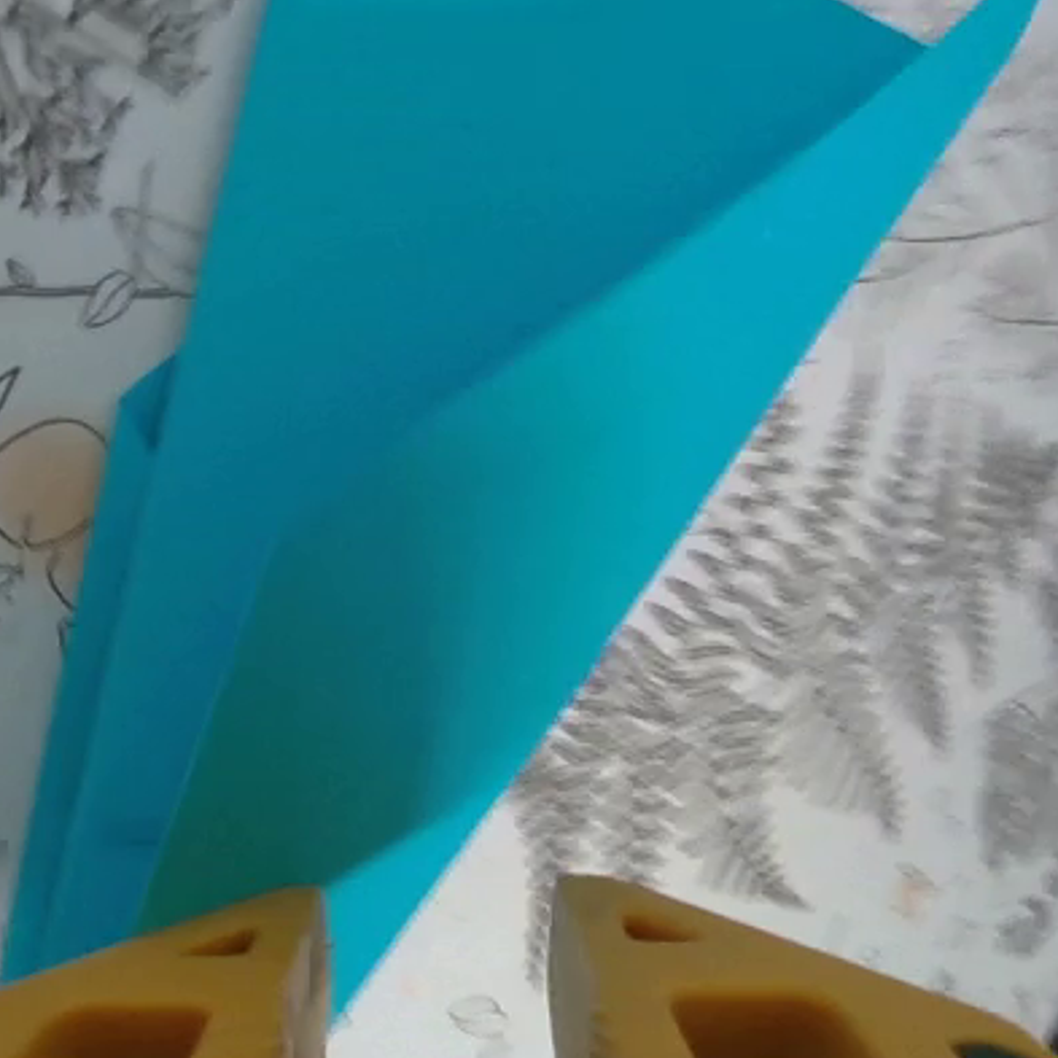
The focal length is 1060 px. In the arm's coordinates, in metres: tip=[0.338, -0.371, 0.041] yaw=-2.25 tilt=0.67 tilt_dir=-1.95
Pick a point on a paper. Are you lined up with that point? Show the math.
Paper: at (569, 168)
Spot straight below the gripper: (343, 859)
Offset right in the image ≈ 0.031 m
Offset up in the image ≈ 0.066 m
Image right, in the arm's axes = (cos(yaw), sin(yaw)) = (cos(-2.25), sin(-2.25)) = (-0.628, -0.778)
Image up, in the arm's axes = (-sin(yaw), cos(yaw)) = (0.778, -0.628)
Move = offset right × image right + offset up × image up = 0.031 × (-0.628, -0.778) + 0.066 × (0.778, -0.628) = (0.032, -0.066) m
Target = tip + move = (0.338, -0.371) + (0.032, -0.066) = (0.370, -0.437) m
Length of the move = √(0.032² + (-0.066)²) = 0.073 m
Lined up (within 0.02 m)? 0.073 ≥ 0.02, so no
